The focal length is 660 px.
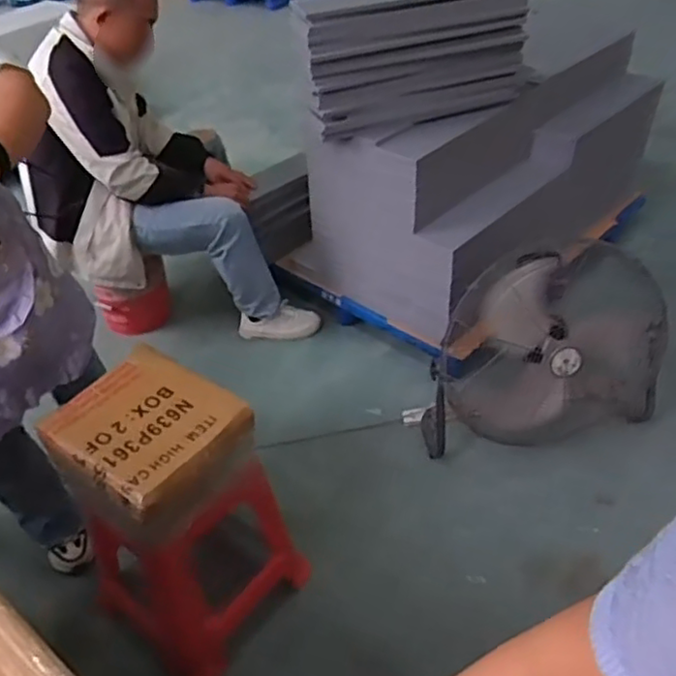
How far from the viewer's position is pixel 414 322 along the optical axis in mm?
2019

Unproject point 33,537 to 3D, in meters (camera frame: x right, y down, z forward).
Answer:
(-0.740, 0.484, 1.565)

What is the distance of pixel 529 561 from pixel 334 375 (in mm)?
838

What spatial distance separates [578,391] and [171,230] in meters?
1.27

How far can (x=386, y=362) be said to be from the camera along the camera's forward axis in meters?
2.16

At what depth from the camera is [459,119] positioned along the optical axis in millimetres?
1917

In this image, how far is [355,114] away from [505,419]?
35.47 inches

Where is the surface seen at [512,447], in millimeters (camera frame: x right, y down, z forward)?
(478, 302, 1810)

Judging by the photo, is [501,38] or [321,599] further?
[501,38]

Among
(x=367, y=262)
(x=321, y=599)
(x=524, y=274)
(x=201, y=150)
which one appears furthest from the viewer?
(x=201, y=150)

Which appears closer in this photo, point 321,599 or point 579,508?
point 321,599

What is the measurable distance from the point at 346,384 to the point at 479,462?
1.660ft

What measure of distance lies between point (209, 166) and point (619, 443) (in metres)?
1.56

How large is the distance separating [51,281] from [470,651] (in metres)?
1.12

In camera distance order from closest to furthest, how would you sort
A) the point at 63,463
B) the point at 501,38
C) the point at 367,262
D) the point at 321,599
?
the point at 63,463 < the point at 321,599 < the point at 501,38 < the point at 367,262

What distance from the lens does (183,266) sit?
249.2cm

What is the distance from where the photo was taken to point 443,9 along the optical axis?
5.450 feet

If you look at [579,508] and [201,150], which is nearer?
[579,508]

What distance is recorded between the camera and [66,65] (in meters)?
1.68

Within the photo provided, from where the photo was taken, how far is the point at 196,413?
115.7 centimetres

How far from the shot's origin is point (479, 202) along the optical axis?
2.07 m

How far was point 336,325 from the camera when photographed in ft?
7.69

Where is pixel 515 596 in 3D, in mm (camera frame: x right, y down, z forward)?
(400, 581, 1476)
